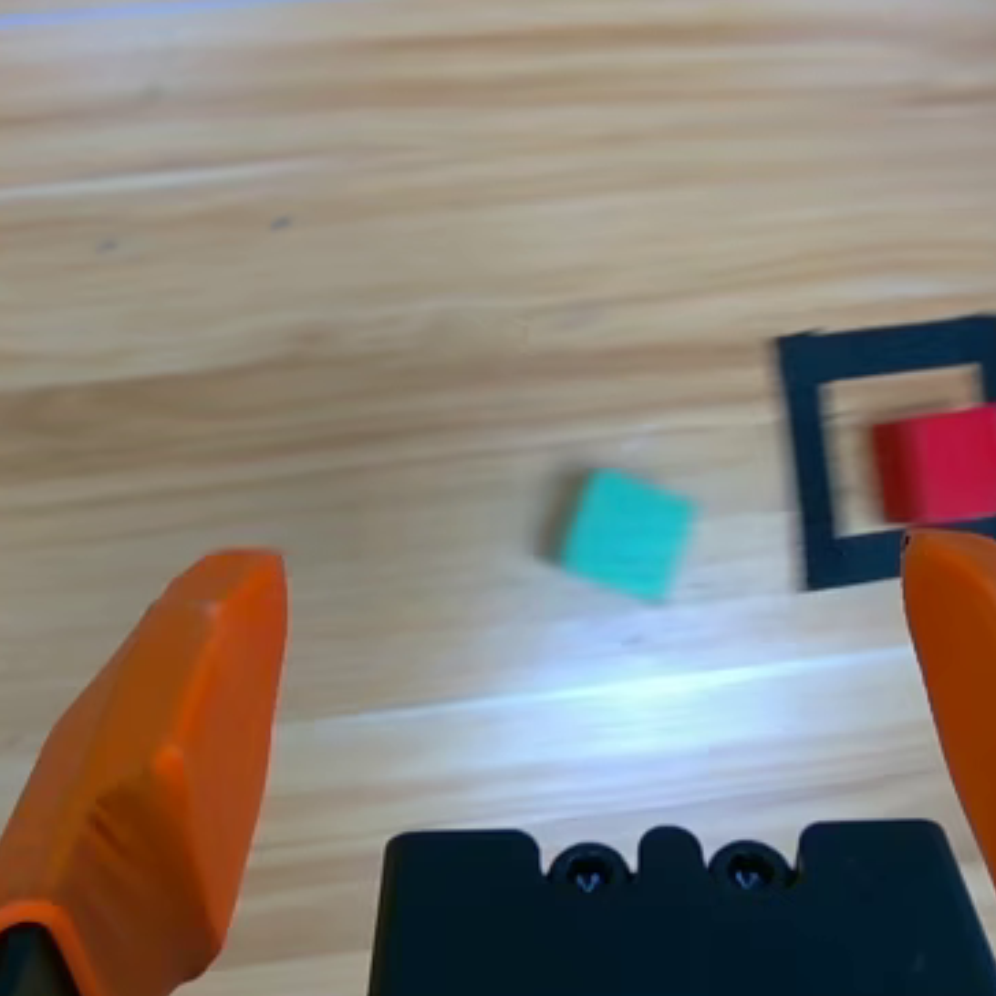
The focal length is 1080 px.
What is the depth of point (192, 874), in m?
0.099
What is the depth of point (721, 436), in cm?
43.2
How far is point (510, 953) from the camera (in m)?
0.073
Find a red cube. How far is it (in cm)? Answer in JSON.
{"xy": [950, 463], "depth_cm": 39.7}
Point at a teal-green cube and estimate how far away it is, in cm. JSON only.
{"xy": [627, 532], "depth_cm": 38.8}
